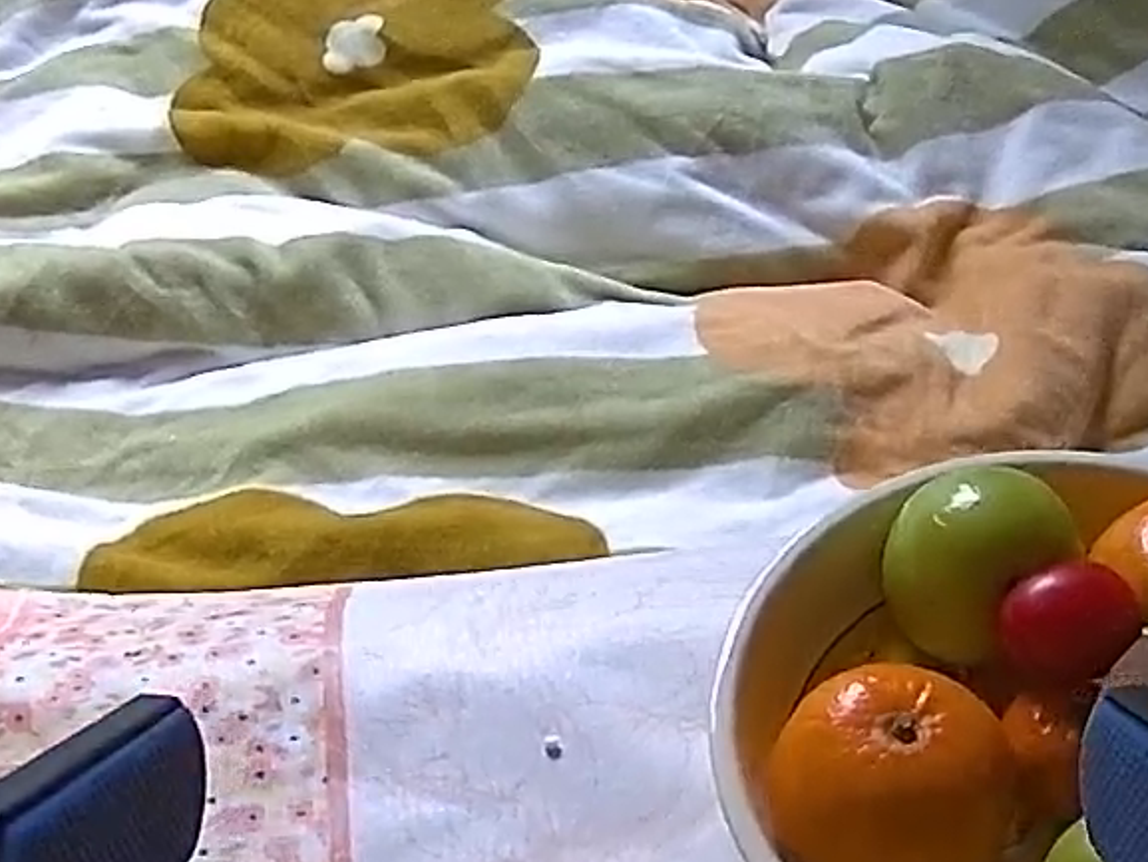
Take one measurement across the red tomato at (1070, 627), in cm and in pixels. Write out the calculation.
Actual size ≈ 3.0 cm
Endpoints: (1070, 560), (1070, 681)
Size in the image = 681 - 560 = 121 px
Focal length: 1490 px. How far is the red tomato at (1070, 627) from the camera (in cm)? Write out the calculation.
Depth = focal length × actual size / size in the image = 1490 × 3.0 / 121 = 36.9 cm
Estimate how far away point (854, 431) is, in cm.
74.2
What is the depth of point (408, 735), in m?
0.391
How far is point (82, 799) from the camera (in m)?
0.117
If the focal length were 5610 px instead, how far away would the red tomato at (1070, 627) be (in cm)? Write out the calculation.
Depth = focal length × actual size / size in the image = 5610 × 3.0 / 121 = 139.1 cm
